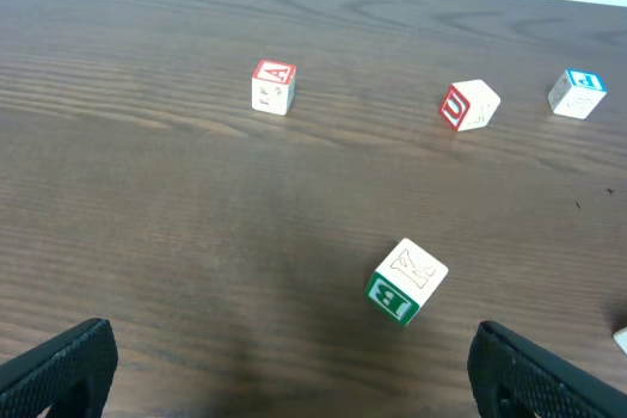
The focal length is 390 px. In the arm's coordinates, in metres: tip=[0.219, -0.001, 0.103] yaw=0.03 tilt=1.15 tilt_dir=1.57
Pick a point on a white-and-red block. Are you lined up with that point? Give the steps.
White-and-red block: pixel (471, 102)
Spot straight below the gripper: below the image
Error right in the image ~ 0.152 m
Error up in the image ~ 0.227 m
Image right, in the arm's axes = (cos(yaw), sin(yaw)) = (cos(0.03), sin(0.03)) = (1.000, 0.030)
Image up, in the arm's axes = (-sin(yaw), cos(yaw)) = (-0.030, 1.000)
Move = error right * image right + error up * image up = 0.152 * (1.000, 0.030) + 0.227 * (-0.030, 1.000) = (0.145, 0.232) m
Goal = tip + move = (0.219, -0.001) + (0.145, 0.232) = (0.364, 0.231) m
Distance to move = sqrt(0.145**2 + 0.232**2) = 0.274 m
Lined up (within 0.02 m)? 0.274 >= 0.02, so no
